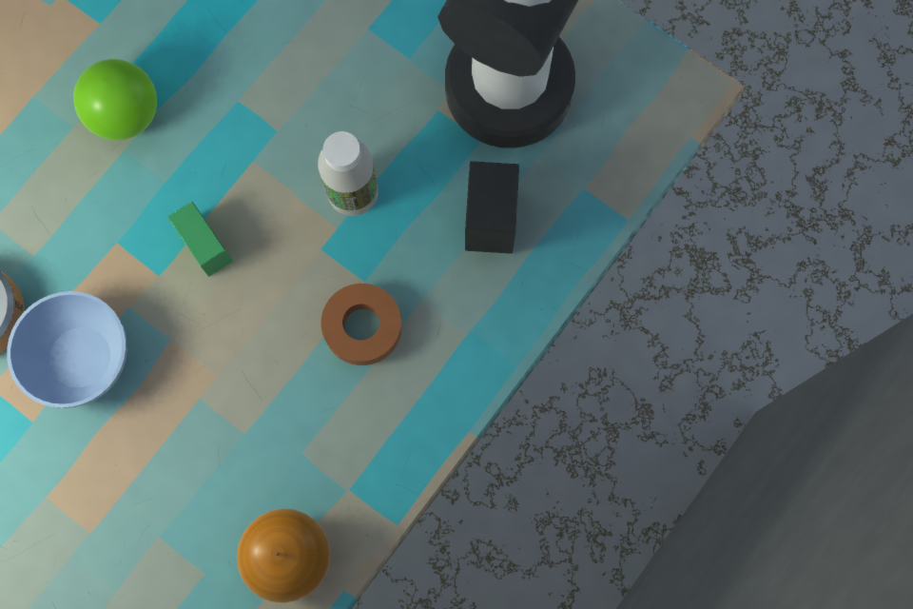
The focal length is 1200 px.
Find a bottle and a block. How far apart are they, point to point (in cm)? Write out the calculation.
Bottle: pixel (348, 174), depth ≈ 98.9 cm
Block: pixel (492, 206), depth ≈ 100.5 cm
Difference across the image ≈ 12.2 cm
Depth difference = 100.5 − 98.9 = 1.6 cm
Total distance = √(difference across the image² + depth difference²) = √(12.2² + 1.6²) = 12.3 cm
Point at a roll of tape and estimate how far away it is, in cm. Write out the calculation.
Position in the image: (351, 304)
Edge pixels: (343, 287), (380, 361)
Span in the image = √((380 − 343)² + (361 − 287)²) = 83 px
Real span ≈ 7.2 cm
Distance = focal length × real span ÷ span in the image = 1200 × 7.2 ÷ 83 = 104.1 cm
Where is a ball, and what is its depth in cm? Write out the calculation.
Position in the image: (115, 99)
Edge pixels: (85, 70), (145, 129)
Span in the image = √((145 − 85)² + (129 − 70)²) = 84 px
Real span ≈ 6.9 cm
Distance = focal length × real span ÷ span in the image = 1200 × 6.9 ÷ 84 = 98.6 cm
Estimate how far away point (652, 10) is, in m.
2.156
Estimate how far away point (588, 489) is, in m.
1.955
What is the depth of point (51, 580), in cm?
99.8
